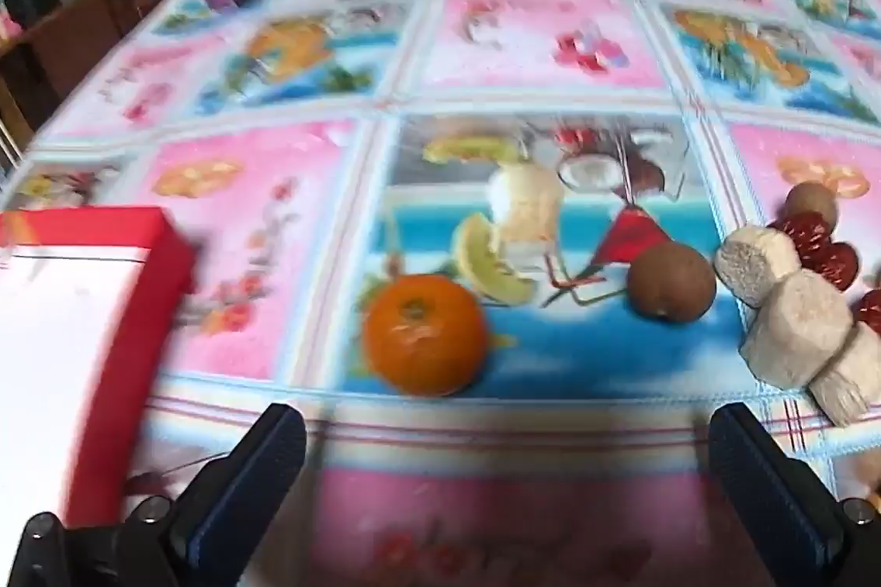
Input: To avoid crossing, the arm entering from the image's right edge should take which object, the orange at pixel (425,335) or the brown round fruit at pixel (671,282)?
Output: the brown round fruit
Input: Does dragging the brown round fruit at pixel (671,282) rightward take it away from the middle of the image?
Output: yes
